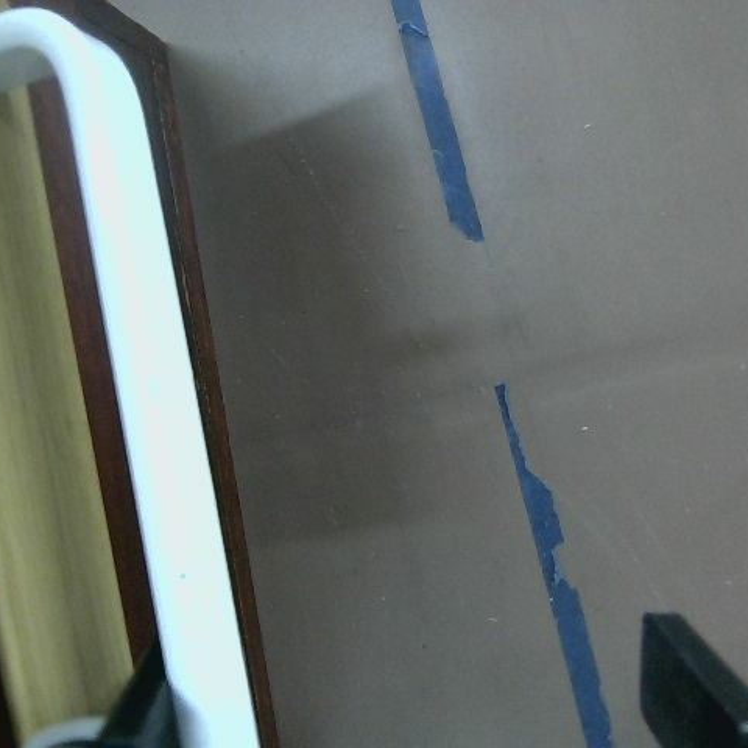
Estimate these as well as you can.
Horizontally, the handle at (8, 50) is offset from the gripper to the left.
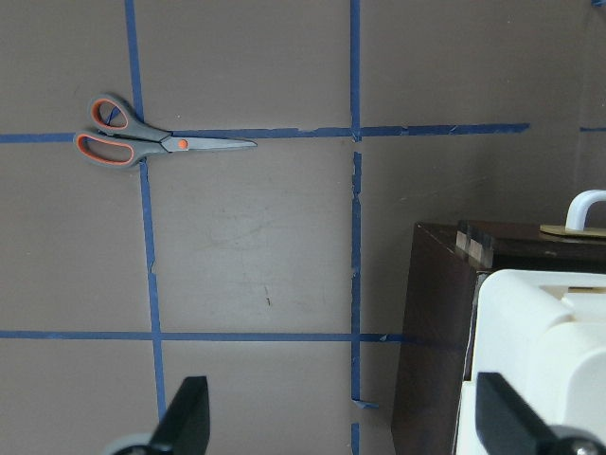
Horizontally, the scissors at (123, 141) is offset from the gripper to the left.
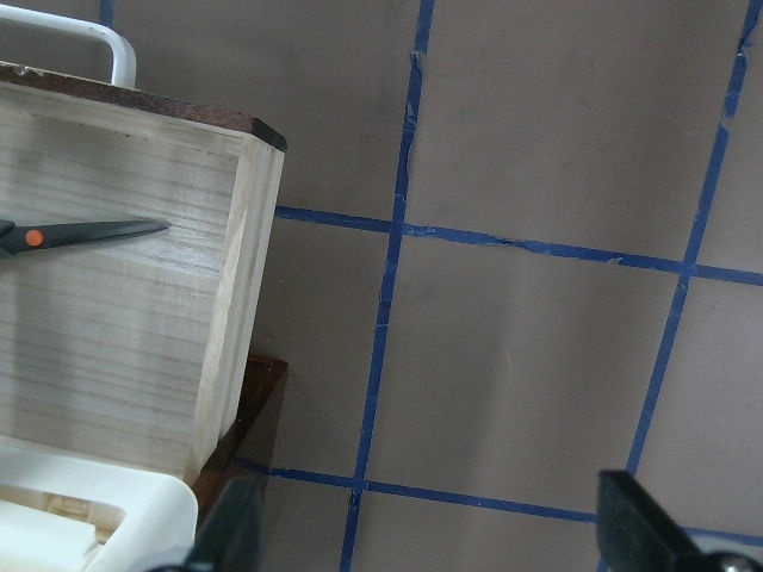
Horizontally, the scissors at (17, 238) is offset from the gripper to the left.
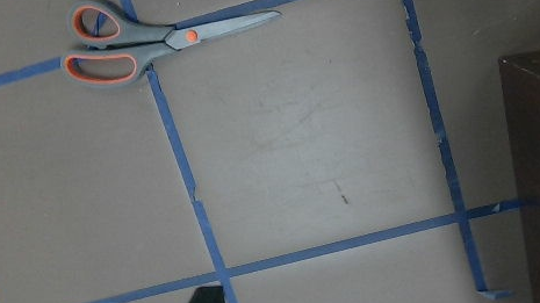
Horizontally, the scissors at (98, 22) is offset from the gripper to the left.
